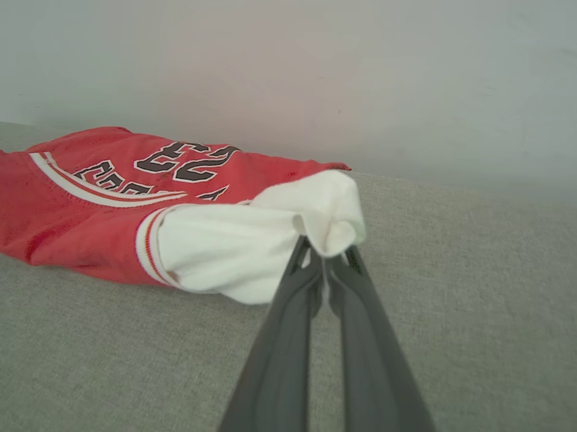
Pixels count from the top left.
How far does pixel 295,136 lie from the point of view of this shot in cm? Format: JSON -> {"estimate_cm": 45.0}
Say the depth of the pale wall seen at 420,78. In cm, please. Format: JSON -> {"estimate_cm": 33.8}
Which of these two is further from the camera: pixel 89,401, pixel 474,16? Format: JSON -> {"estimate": "pixel 474,16"}
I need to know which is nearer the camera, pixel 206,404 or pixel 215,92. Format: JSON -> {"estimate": "pixel 206,404"}
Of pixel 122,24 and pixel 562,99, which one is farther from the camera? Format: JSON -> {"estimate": "pixel 122,24"}
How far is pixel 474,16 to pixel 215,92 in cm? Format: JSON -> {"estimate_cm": 34.6}
